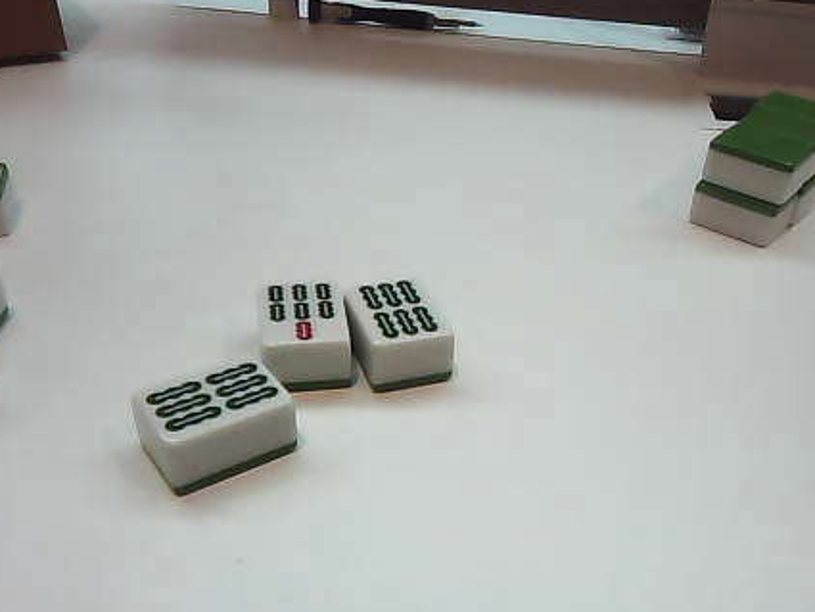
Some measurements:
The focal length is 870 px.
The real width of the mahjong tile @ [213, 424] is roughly five centimetres.
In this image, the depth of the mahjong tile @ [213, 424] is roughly twenty-seven centimetres.
